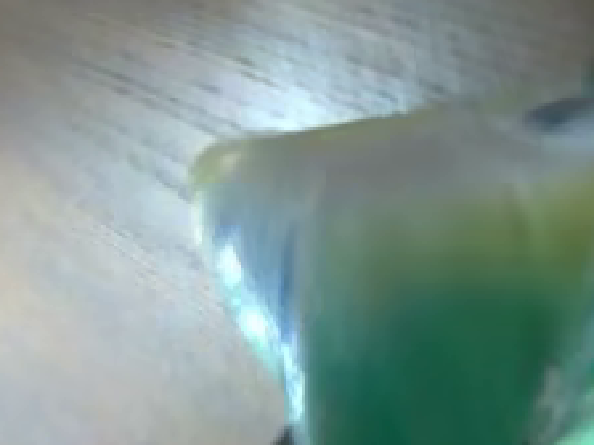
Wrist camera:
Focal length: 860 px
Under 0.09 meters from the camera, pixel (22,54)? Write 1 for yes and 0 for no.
0
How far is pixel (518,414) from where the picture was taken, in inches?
2.9 inches
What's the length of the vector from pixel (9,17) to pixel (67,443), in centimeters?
14.6 centimeters
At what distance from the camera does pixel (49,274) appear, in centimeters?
24.3 centimeters
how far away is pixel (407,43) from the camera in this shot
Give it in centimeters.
11.7 centimeters
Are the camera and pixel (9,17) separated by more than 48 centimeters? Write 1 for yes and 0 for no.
0
